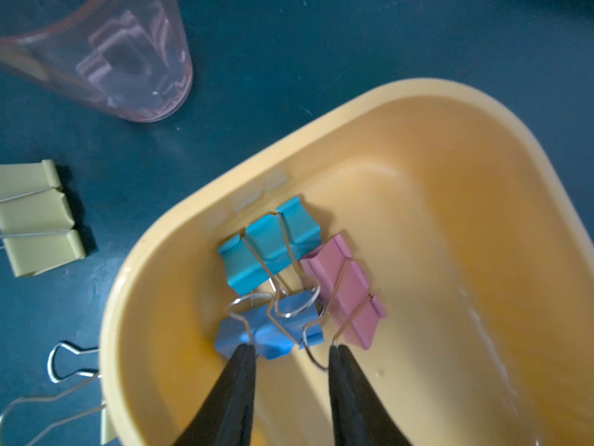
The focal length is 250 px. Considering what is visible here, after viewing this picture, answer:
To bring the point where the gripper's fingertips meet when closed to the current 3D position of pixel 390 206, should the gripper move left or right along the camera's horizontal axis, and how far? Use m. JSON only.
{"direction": "right", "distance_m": 0.059}

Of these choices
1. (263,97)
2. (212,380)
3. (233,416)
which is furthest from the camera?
(263,97)

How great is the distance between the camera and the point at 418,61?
16.1 cm

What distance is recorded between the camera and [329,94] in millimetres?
153

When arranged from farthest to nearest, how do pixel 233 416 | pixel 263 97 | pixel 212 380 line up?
pixel 263 97, pixel 212 380, pixel 233 416

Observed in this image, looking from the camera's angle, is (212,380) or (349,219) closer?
(212,380)

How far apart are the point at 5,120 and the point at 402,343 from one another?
9.96 inches

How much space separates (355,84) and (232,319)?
148 mm

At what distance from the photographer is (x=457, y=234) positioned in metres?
0.144

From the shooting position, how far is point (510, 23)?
0.559ft

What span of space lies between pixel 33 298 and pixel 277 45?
0.628 feet

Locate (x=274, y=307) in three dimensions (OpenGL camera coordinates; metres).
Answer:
(-0.012, -0.040, -0.128)

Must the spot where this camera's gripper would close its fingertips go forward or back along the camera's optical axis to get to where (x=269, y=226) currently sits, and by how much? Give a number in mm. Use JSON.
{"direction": "forward", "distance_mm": 33}

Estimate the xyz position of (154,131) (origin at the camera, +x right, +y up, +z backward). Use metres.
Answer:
(-0.082, 0.049, -0.138)

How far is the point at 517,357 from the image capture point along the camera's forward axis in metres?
0.150

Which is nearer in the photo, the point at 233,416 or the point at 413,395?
the point at 233,416

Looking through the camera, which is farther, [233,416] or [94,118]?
[94,118]

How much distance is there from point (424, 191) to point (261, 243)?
9.8cm

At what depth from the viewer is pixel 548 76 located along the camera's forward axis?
0.569ft

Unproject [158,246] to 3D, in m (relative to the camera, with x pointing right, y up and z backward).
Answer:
(-0.044, -0.007, -0.077)

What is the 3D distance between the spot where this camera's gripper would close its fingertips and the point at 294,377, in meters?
0.060

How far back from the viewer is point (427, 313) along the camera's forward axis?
0.509ft

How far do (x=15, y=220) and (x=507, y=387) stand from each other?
0.291m

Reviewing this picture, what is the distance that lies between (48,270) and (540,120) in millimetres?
313

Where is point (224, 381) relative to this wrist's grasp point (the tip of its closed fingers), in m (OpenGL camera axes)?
(-0.019, 0.004, 0.020)

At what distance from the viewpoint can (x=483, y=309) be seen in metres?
0.154

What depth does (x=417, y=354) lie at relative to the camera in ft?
0.506
